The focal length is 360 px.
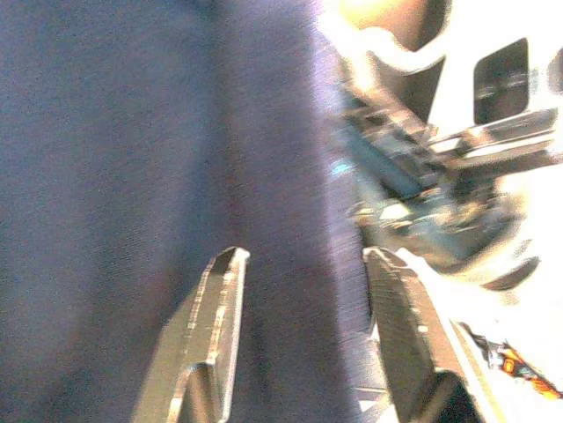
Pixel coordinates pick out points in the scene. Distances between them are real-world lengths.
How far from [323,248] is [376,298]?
0.066ft

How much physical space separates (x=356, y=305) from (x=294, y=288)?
1.8cm

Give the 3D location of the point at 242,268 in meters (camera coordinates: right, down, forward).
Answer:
(-0.010, 0.013, 0.085)

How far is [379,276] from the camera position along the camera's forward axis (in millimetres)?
87

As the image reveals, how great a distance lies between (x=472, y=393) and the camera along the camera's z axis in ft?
0.20

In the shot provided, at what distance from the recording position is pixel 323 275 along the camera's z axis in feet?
0.31

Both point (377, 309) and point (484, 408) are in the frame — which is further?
point (377, 309)

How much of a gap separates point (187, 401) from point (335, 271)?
47 mm

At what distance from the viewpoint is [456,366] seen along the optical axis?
6.6cm

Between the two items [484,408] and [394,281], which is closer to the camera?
[484,408]

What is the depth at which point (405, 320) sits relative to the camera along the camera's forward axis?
7.4cm

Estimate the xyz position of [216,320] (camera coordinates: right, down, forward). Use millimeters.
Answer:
(-13, 22, 71)

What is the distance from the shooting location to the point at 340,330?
0.307 ft

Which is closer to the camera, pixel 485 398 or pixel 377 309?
pixel 485 398

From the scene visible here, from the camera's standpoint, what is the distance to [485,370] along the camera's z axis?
6.3 centimetres

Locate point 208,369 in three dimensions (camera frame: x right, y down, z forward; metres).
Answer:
(-0.014, 0.028, 0.064)

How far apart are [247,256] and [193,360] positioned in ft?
0.10

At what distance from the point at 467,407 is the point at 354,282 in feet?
0.12

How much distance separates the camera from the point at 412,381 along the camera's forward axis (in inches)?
2.73

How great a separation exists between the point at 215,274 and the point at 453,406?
5.5 cm

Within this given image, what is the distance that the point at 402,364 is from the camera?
74 mm
